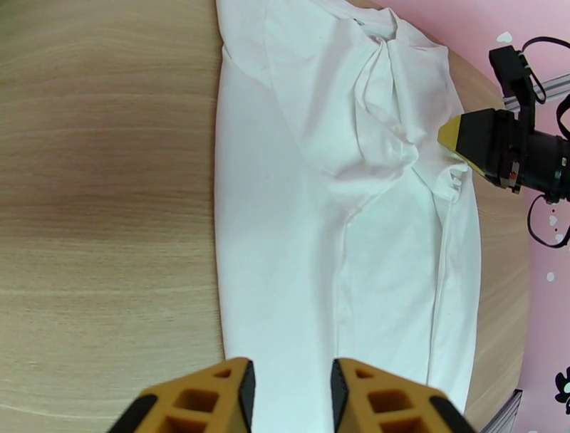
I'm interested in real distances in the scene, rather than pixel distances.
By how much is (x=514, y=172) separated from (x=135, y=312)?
29.7 centimetres

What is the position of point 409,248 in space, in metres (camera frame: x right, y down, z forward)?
(0.115, 0.025, 0.270)

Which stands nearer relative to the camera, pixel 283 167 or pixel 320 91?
pixel 283 167

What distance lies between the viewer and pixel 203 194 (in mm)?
187

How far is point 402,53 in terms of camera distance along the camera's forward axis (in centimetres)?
28.1

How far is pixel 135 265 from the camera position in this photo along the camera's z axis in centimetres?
16.3

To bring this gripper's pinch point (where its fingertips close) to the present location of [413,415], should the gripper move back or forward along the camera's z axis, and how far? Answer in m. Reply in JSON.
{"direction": "back", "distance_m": 0.035}

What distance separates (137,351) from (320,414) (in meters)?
0.153

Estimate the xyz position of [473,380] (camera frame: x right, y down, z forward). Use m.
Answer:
(0.274, 0.235, 0.328)

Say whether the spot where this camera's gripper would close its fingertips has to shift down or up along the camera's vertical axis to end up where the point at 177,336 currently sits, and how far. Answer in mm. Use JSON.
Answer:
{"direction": "down", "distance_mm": 23}

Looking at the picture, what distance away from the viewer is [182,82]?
0.186 metres

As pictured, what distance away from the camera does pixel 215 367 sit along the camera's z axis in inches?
3.16

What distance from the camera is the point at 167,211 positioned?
0.176 m

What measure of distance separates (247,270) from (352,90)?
0.183 meters

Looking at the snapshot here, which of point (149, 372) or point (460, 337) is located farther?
point (460, 337)

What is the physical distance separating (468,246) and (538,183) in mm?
155

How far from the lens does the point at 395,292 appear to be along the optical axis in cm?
25.6

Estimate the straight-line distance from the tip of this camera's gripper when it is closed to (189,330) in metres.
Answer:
0.108

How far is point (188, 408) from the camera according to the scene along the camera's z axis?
0.223 feet

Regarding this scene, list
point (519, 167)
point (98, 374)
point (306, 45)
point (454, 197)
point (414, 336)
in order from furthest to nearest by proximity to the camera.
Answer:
point (454, 197) > point (414, 336) > point (306, 45) > point (519, 167) > point (98, 374)

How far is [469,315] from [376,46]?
0.337 meters

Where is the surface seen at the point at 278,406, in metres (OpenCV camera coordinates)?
(-0.008, 0.138, 0.194)

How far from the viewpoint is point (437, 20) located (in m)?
0.328

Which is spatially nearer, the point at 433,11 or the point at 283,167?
the point at 283,167

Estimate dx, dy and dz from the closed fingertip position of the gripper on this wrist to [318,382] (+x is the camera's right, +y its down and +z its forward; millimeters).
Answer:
(21, 78, 121)

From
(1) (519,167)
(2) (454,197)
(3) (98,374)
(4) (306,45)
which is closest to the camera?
(3) (98,374)

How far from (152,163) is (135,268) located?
67 millimetres
